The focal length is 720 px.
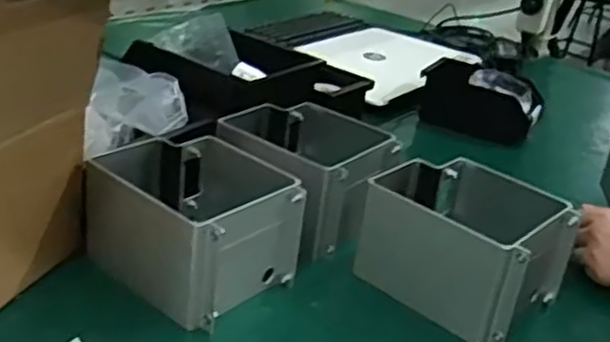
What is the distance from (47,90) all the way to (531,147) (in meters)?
0.742

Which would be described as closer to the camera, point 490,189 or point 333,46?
point 490,189

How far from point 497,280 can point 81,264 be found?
1.206ft

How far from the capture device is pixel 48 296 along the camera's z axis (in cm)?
61.6

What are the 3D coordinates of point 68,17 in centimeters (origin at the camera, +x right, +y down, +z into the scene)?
(-17.4, -11.3, 52.8)

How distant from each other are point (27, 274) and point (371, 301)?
0.304 meters

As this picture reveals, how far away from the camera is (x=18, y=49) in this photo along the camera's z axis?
49.4cm

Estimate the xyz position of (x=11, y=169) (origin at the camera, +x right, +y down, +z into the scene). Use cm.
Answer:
(-22.1, -0.1, 53.8)

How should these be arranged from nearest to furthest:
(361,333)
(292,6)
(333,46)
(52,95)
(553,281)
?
(52,95) → (361,333) → (553,281) → (333,46) → (292,6)

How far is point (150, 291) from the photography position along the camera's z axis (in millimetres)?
612

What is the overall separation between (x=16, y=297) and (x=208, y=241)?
180 millimetres

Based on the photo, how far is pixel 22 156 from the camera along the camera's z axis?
545 millimetres

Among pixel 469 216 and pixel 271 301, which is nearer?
pixel 271 301

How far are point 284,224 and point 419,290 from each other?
0.457ft

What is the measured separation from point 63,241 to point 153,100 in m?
0.216

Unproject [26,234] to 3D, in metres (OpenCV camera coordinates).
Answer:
(-0.227, 0.052, 0.585)

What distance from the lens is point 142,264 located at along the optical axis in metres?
0.609

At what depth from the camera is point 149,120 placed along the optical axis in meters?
0.794

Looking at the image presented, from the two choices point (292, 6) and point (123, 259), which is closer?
point (123, 259)

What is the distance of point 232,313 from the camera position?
63.3cm

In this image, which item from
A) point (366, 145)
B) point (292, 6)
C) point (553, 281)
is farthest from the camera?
point (292, 6)

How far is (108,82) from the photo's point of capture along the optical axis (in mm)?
753

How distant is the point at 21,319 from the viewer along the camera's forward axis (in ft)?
1.937
